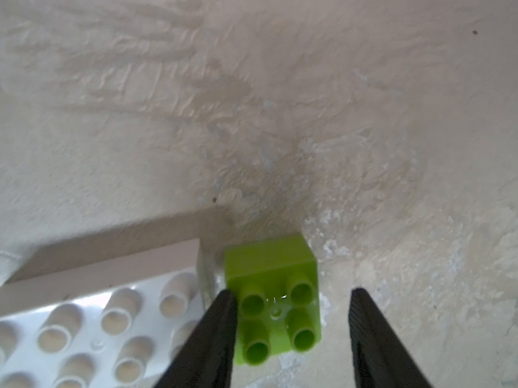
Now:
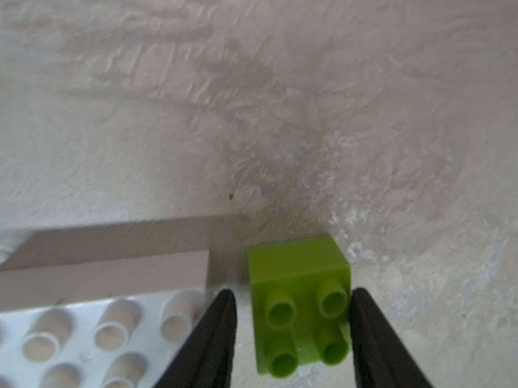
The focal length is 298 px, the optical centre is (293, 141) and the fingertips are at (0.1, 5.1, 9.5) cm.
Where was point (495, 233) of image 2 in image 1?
[459, 229]
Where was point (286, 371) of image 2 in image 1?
[259, 359]
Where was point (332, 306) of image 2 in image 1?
[300, 297]
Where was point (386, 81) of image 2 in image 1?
[353, 93]
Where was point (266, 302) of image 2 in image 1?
[240, 295]
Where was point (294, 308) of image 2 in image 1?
[265, 299]
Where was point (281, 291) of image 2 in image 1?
[253, 284]
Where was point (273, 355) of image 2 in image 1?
[248, 344]
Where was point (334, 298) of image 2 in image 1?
[301, 289]
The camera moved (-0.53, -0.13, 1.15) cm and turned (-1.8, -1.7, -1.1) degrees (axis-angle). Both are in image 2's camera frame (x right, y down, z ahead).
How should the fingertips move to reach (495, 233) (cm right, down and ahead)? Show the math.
In image 1: (459, 229)
Lens distortion: small
Corrected for the turn = (459, 229) rotated by (1.8, 1.7, 1.1) degrees = (468, 224)
Disparity in x = 468 - 495 = -27 px
Pixels from centre = 468 - 293 = 175 px
Depth = (focal length * move right - pixels from centre * move ahead) / disparity = (298 * (-0.53) - 175 * 1.15) / (-27) = (-157.94 - 201.25) / (-27) = -359.19 / (-27) = 13.3 cm
Right of the camera ~ 9.0 cm
Down from the camera ~ 3.9 cm
Offset = (right, down, depth) - fingertips = (9.0, 3.9, 13.3) - (0.1, 5.1, 9.5) = (8.9, -1.2, 3.8) cm
If I closed now, would that point be between the fingertips? no
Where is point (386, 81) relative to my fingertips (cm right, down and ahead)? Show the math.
In image 1: (353, 93)
Lens distortion: small
Corrected for the turn = (353, 93) rotated by (1.8, 1.7, 1.1) degrees = (364, 84)
Disparity in x = 364 - 386 = -22 px
Pixels from centre = 364 - 293 = 71 px
Depth = (focal length * move right - pixels from centre * move ahead) / disparity = (298 * (-0.53) - 71 * 1.15) / (-22) = (-157.94 - 81.65) / (-22) = -239.59 / (-22) = 10.9 cm
Right of the camera ~ 3.4 cm
Down from the camera ~ -2.0 cm
Offset = (right, down, depth) - fingertips = (3.4, -2.0, 10.9) - (0.1, 5.1, 9.5) = (3.3, -7.1, 1.4) cm
If I closed now, would that point be between the fingertips? no
